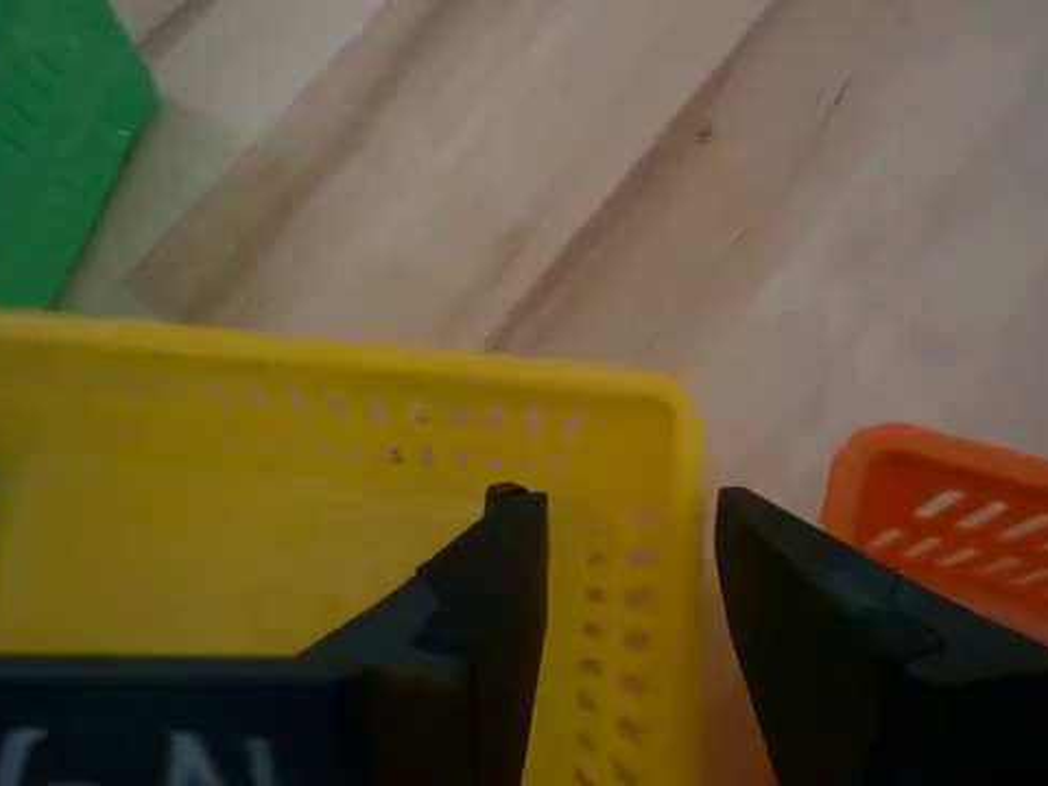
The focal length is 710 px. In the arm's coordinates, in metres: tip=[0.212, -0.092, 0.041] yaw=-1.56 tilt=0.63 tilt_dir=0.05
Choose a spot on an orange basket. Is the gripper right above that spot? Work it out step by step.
Orange basket: pixel (1029, 536)
Spot straight below the gripper: (642, 523)
Gap right in the picture: about 0.078 m
Gap up in the picture: about 0.000 m
Picture right, in the arm's axes = (cos(yaw), sin(yaw)) = (cos(-1.56), sin(-1.56)) = (0.011, -1.000)
Picture up, in the arm's axes = (-sin(yaw), cos(yaw)) = (1.000, 0.011)
Move = gap right * picture right + gap up * picture up = 0.078 * (0.011, -1.000) + 0.000 * (1.000, 0.011) = (0.001, -0.078) m
New position = tip + move = (0.212, -0.092) + (0.001, -0.078) = (0.213, -0.170) m
Length of the move = sqrt(0.001^2 + (-0.078)^2) = 0.078 m
Lined up (within 0.02 m)? 0.078 >= 0.02, so no
